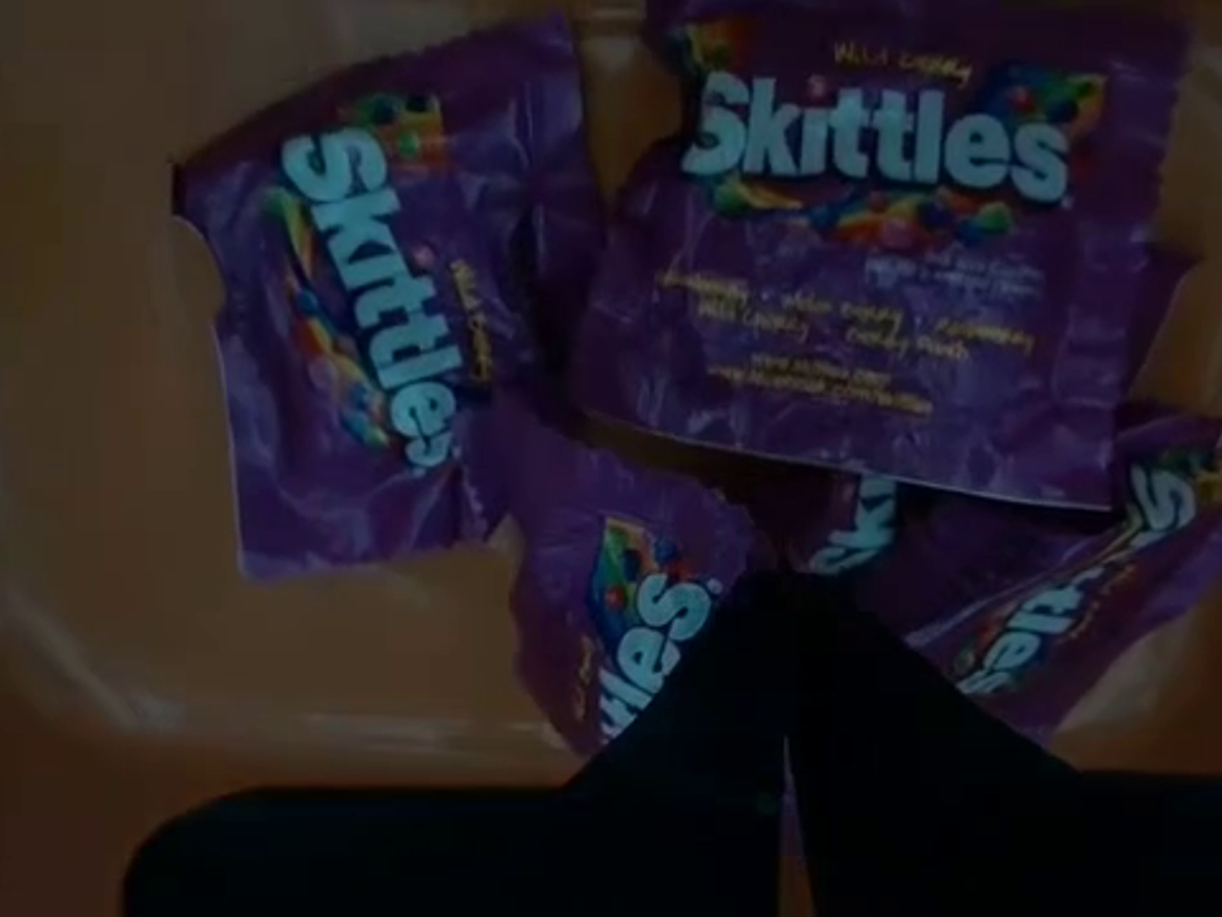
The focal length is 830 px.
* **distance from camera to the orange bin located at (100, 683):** 17.0cm.
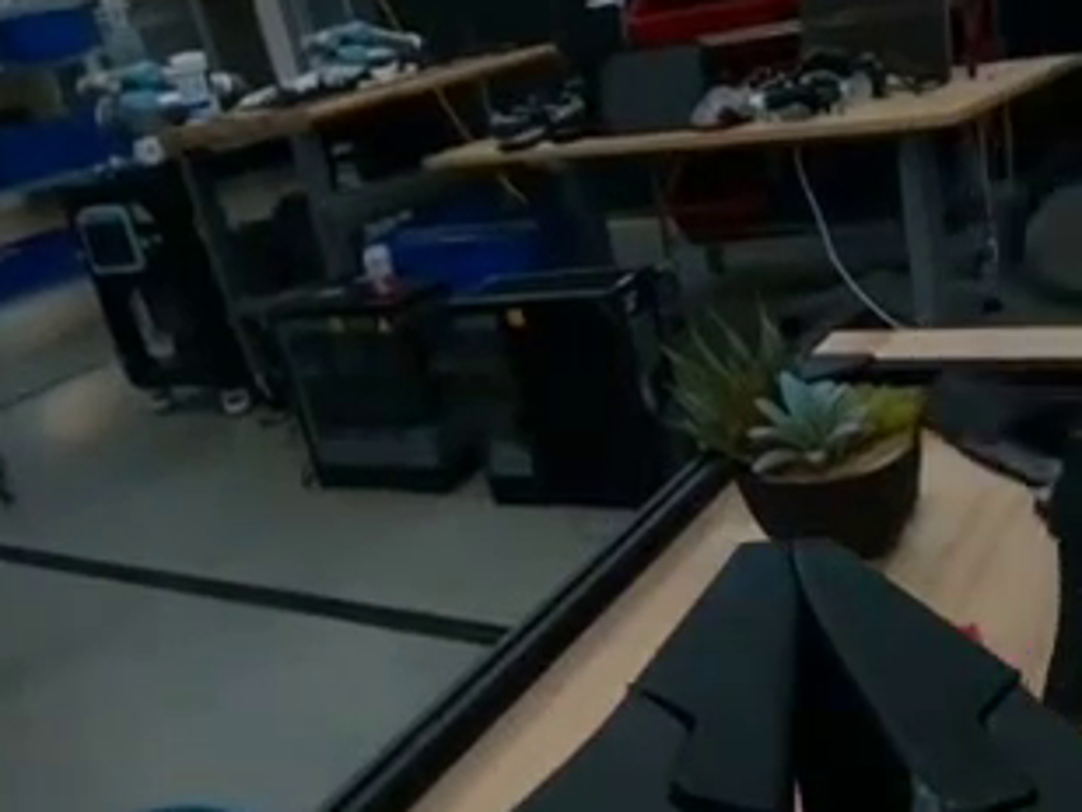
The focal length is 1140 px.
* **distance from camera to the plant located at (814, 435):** 55.7cm.
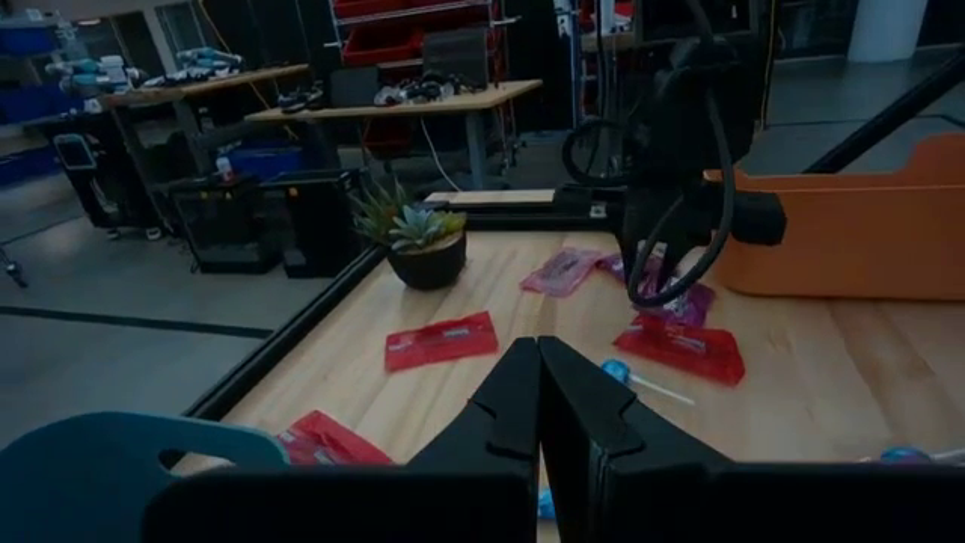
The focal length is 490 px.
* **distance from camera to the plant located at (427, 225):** 54.9cm.
